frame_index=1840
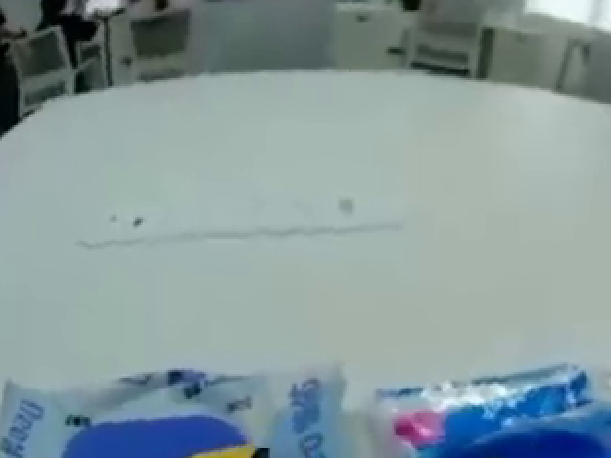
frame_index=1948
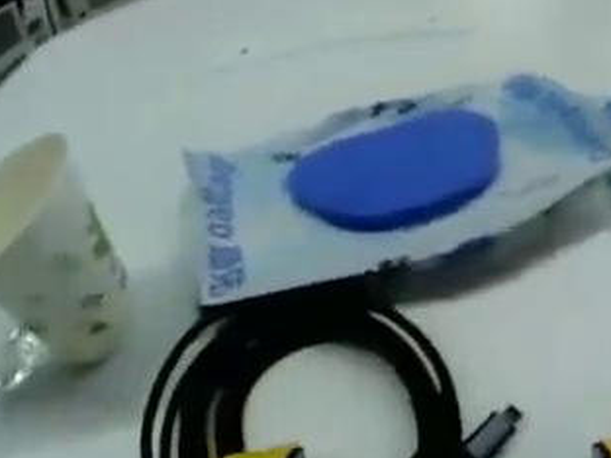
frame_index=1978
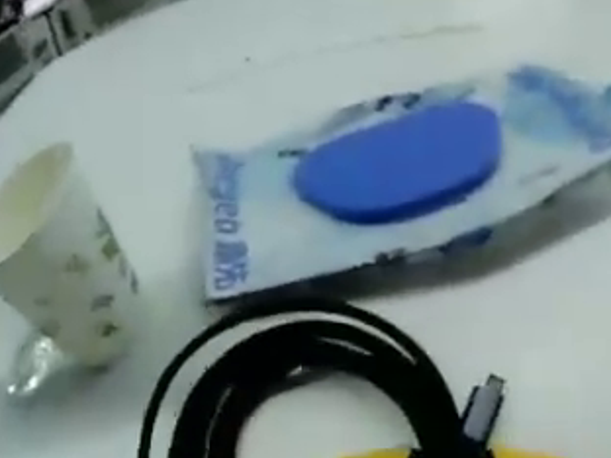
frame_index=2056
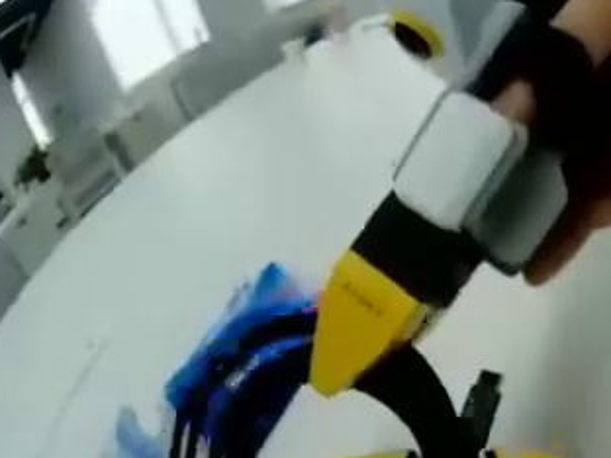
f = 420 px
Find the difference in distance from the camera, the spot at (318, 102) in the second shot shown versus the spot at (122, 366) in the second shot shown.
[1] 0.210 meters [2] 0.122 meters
2
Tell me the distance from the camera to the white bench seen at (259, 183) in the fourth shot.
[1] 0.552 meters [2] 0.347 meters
1
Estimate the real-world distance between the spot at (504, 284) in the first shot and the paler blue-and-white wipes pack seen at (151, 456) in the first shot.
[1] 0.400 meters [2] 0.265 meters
2
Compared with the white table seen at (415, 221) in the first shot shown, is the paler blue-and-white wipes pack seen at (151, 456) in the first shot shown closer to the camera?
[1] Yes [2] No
1
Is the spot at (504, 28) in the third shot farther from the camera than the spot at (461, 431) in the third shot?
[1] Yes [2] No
1
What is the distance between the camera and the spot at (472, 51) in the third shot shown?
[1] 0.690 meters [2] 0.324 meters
2
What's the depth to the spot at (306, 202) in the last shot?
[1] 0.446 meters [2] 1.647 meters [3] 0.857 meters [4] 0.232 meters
1
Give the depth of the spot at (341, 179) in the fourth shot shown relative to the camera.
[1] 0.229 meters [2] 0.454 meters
2
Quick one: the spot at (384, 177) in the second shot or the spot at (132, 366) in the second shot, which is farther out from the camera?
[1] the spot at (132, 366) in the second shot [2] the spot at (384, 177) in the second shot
2
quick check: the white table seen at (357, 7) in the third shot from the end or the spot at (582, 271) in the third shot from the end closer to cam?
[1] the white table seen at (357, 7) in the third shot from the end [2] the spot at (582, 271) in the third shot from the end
2
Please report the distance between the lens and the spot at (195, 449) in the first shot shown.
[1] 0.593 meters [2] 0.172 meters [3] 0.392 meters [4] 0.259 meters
2
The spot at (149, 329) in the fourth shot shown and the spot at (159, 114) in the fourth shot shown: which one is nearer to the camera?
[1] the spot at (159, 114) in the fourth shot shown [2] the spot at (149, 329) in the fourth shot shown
2
